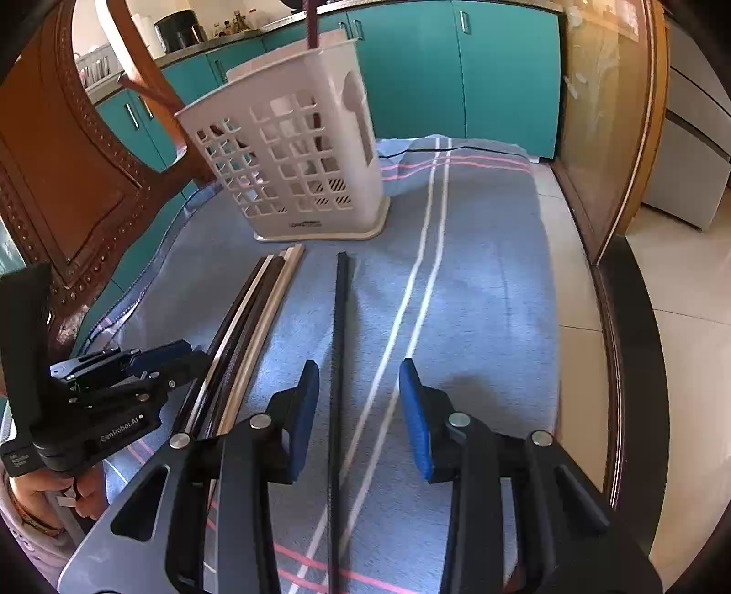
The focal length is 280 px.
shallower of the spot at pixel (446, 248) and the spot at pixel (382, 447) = spot at pixel (382, 447)
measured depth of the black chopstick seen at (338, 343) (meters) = 0.168
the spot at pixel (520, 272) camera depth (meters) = 0.158
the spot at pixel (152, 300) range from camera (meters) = 0.236
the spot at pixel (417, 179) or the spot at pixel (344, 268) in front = spot at pixel (344, 268)
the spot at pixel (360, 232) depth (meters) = 0.226
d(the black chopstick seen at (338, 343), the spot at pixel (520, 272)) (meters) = 0.123
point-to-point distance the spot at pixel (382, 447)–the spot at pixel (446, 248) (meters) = 0.135
